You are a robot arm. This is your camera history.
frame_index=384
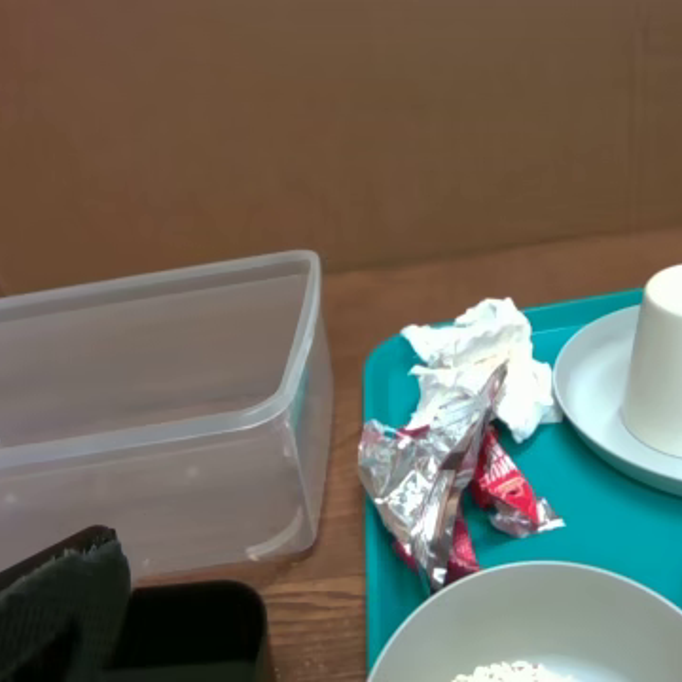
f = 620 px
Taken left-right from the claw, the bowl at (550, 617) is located 49mm right.
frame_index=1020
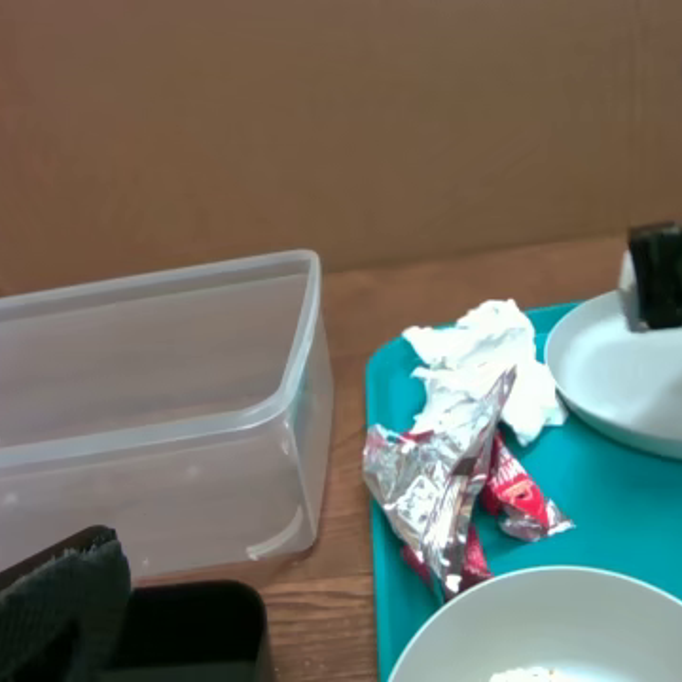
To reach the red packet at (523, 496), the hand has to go right.
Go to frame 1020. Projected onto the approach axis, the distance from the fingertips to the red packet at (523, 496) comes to 167mm.
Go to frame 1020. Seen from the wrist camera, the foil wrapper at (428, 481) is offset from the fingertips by 4mm right.
